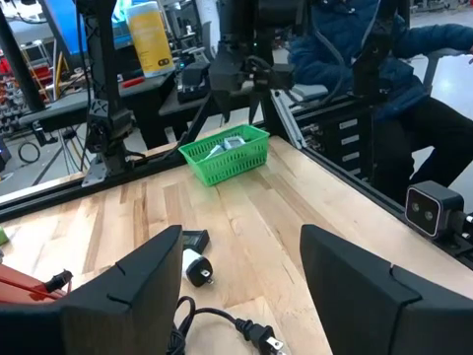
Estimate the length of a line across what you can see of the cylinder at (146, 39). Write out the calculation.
Real size ≈ 9.8 cm
Endpoints: (134, 43), (165, 35)
Size in the image = √((165 − 134)² + (43 − 35)²) = 32 px
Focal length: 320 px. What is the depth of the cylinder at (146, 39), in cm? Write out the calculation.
Depth = focal length × real size / size in the image = 320 × 9.8 / 32 = 98.0 cm
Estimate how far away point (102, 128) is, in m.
0.63
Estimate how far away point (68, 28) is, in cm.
80.2
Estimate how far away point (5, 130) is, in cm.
475.6
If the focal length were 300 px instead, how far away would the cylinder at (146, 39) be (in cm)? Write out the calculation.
Depth = focal length × real size / size in the image = 300 × 9.8 / 32 = 91.9 cm
